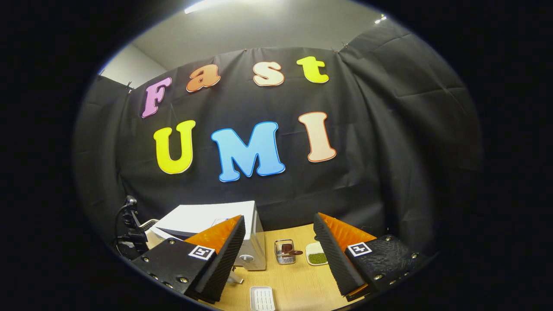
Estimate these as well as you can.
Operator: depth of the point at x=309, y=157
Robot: 71.0 centimetres
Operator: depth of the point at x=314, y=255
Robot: 40.1 centimetres
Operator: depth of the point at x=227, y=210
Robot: 50.5 centimetres
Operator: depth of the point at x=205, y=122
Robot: 64.3 centimetres
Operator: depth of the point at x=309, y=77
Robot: 68.9 centimetres
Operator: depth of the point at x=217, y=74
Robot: 62.4 centimetres
